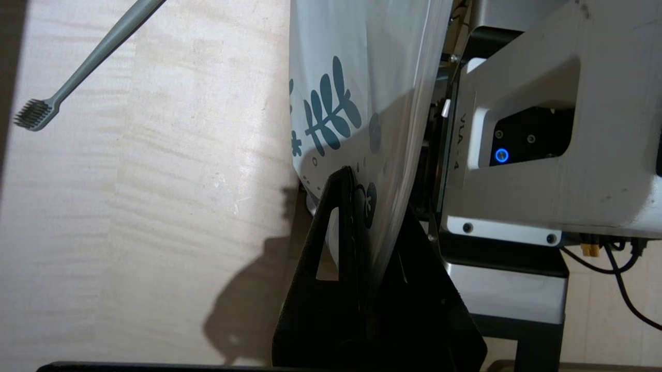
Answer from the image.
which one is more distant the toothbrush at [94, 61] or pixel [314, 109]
That would be the toothbrush at [94, 61].

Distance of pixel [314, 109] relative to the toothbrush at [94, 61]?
Roughly 20.0 cm in a straight line.

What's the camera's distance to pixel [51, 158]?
I'd say 24.6 cm.

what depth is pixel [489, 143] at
Roughly 34.4 cm from the viewpoint.

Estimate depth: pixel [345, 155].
The depth is 12.8 cm.

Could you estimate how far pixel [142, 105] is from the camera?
25.0 cm from the camera.

